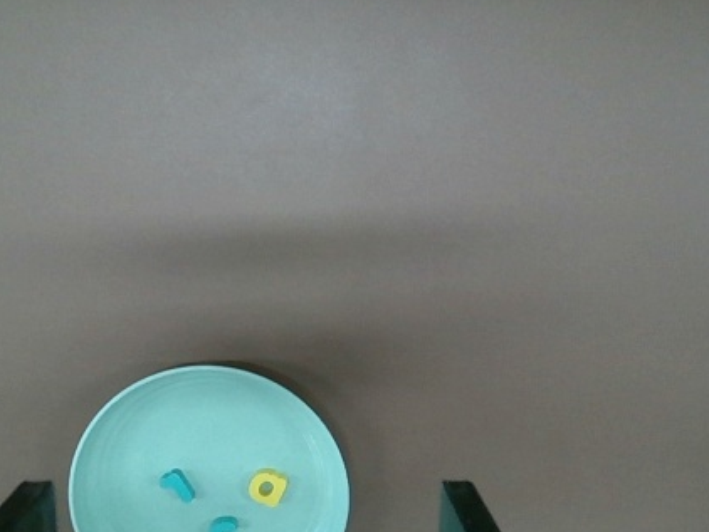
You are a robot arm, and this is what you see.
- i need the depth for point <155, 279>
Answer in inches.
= 17.7
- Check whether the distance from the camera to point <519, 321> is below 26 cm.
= nope
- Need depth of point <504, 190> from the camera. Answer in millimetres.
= 464
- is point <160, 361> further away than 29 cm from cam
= yep
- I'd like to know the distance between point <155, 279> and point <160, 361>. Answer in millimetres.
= 60
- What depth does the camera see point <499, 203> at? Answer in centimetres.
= 46.5
